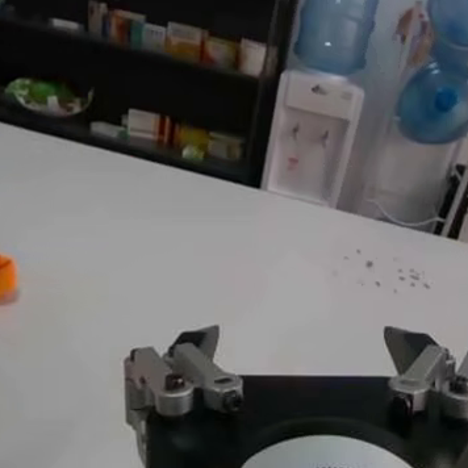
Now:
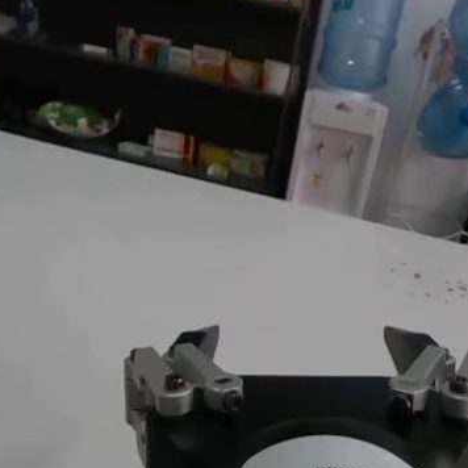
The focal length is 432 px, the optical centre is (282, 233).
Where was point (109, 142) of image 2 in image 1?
[82, 122]
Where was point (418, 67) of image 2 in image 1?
[396, 50]
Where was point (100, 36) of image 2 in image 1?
[71, 10]
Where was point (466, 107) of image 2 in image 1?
[442, 92]
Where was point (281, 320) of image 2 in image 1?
[223, 310]
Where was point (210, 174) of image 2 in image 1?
[186, 156]
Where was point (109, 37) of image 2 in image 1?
[81, 11]
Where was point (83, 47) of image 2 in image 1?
[53, 22]
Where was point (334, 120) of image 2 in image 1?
[310, 103]
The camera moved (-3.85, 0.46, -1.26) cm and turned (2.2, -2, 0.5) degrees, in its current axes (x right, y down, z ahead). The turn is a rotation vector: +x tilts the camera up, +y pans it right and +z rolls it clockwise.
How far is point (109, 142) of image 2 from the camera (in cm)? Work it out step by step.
In image 1: (82, 122)
Lens distortion: small
Corrected for the turn = (82, 122) rotated by (-2.2, 2, -0.5) degrees = (101, 143)
Parallax in x = 101 - 109 = -8 px, too small to triangulate
Depth: about 195.6 cm
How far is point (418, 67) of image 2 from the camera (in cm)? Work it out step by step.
In image 1: (396, 50)
Lens distortion: small
Corrected for the turn = (396, 50) rotated by (-2.2, 2, -0.5) degrees = (409, 67)
Parallax in x = 409 - 418 = -9 px, too small to triangulate
Depth: about 172.5 cm
